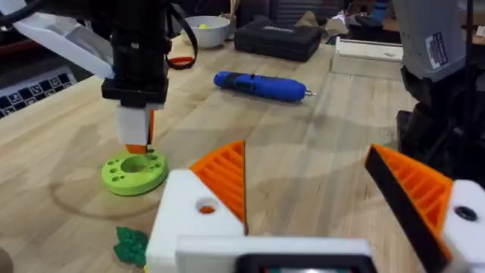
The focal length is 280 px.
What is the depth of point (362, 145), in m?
0.473
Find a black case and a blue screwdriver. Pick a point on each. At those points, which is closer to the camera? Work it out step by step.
Black case: pixel (286, 42), depth ≈ 76.6 cm
Blue screwdriver: pixel (283, 89), depth ≈ 57.0 cm
Compare the depths: 57.0 < 76.6
Answer: blue screwdriver
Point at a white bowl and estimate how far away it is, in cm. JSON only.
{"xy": [211, 36], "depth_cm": 81.5}
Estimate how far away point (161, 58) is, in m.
0.323
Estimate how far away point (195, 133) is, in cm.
49.6
